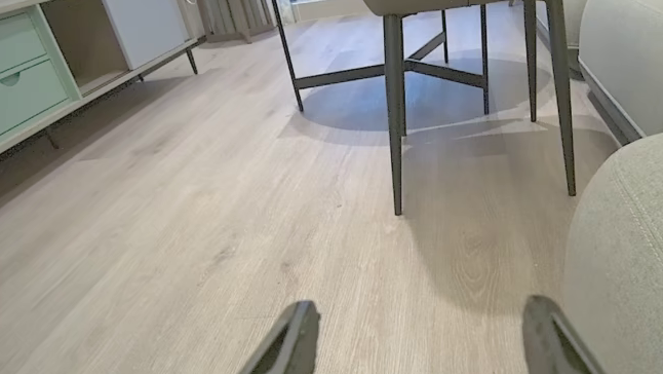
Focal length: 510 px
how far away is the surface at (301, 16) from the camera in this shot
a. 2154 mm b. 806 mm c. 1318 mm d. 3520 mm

d. 3520 mm

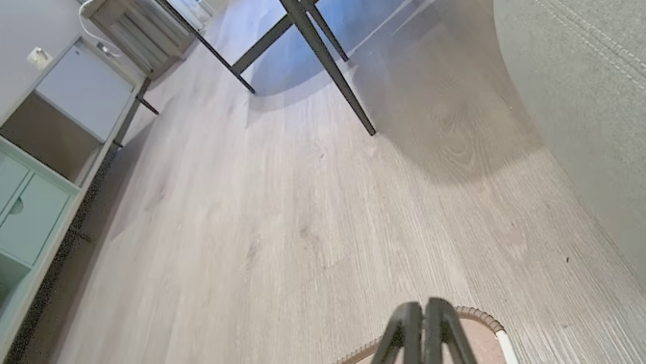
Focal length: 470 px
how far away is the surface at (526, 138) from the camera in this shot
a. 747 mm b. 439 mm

a. 747 mm

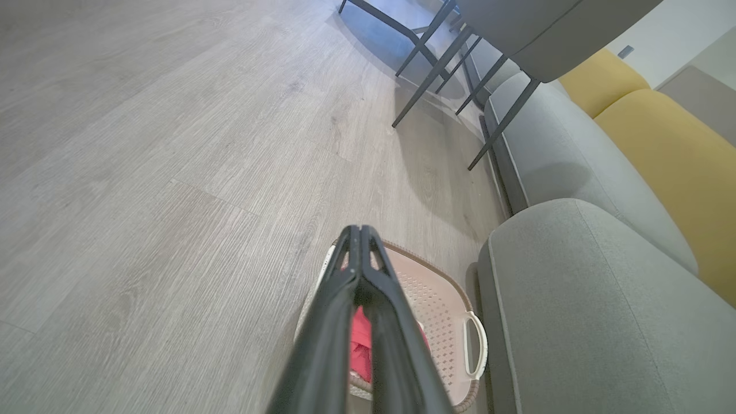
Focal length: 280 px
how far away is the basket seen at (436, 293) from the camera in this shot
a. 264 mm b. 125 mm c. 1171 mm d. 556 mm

d. 556 mm

